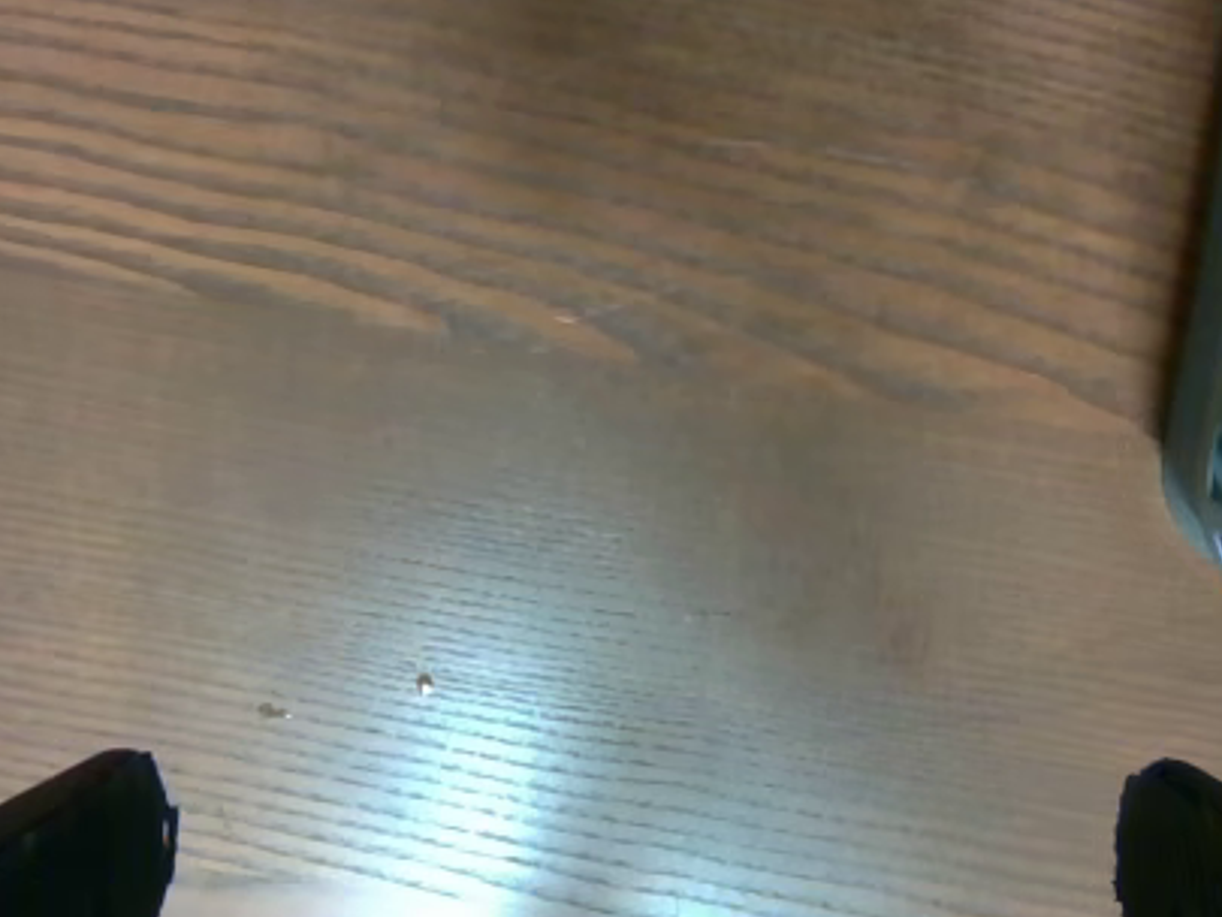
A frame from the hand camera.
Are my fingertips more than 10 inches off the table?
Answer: no
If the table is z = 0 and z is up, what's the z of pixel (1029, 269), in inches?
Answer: 0.0
